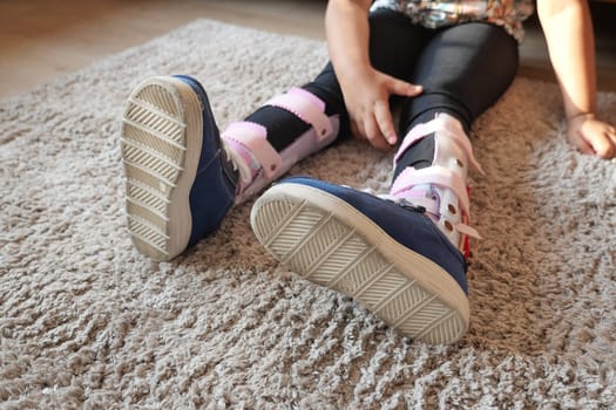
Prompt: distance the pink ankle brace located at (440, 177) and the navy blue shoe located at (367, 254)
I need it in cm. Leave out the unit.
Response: 14.0

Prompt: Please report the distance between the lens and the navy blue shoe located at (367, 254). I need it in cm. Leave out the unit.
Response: 67.7

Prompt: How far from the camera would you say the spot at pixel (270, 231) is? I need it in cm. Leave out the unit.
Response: 69.6

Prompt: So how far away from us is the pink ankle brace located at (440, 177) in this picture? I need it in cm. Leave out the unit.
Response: 78.4

